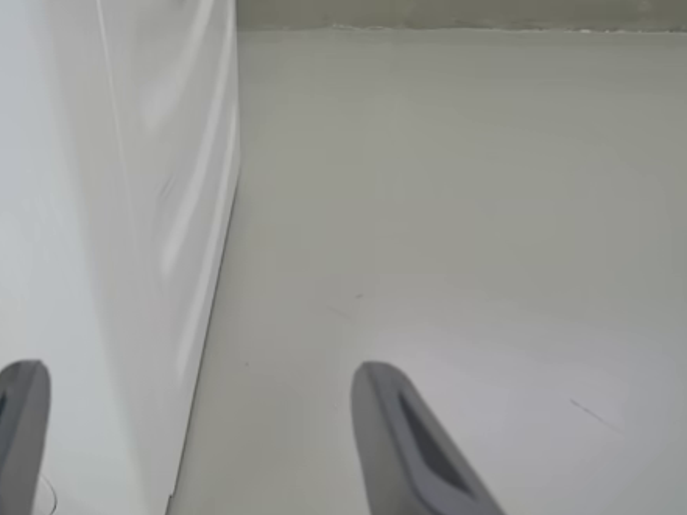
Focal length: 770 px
The depth of point 274,483 is 0.523 m.
Point 368,58 is at a depth of 1.011 m.
Measured from the camera, point 670,280 is 0.715 m away.
For point 412,511 versus point 114,276, the deeper object is point 114,276.
The camera's distance to point 35,195 comes out to 0.268 m.
Point 229,252 is at a depth of 0.707 m.
Point 35,195 and point 368,58 sit about 0.789 m from each other.
